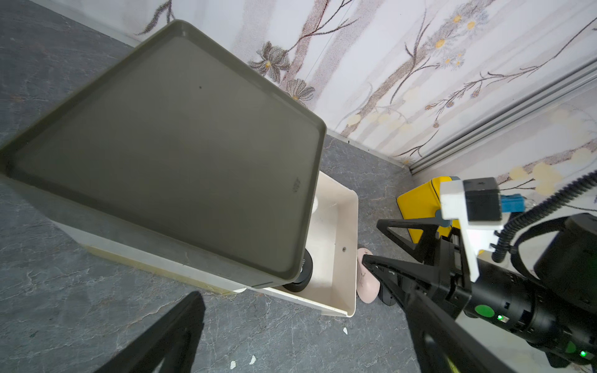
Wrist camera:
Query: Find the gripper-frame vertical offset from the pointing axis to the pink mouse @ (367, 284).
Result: 11.6 in down.
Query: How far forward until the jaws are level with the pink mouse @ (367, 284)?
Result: 9.8 in.
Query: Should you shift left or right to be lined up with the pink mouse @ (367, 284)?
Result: Right.
